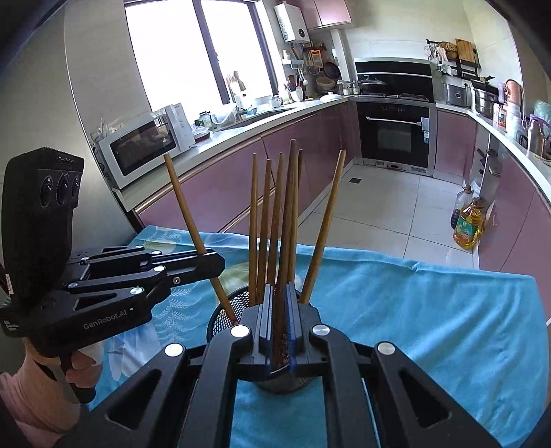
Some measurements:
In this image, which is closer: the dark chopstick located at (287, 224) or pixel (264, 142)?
the dark chopstick located at (287, 224)
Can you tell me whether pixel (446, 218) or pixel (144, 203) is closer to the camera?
pixel (144, 203)
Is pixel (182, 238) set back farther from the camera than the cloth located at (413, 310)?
yes
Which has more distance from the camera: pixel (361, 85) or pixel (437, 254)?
pixel (361, 85)
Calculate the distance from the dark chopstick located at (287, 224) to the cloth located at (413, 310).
20.1 centimeters
